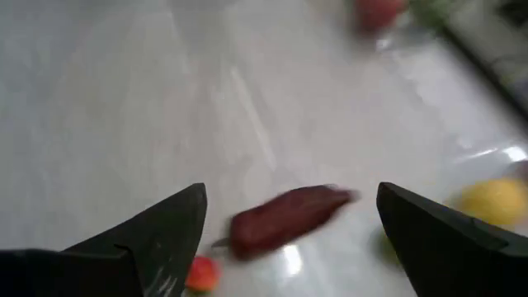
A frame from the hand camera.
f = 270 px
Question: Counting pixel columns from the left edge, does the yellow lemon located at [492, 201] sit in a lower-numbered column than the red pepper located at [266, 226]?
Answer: no

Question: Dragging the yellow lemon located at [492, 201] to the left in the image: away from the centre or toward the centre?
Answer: toward the centre

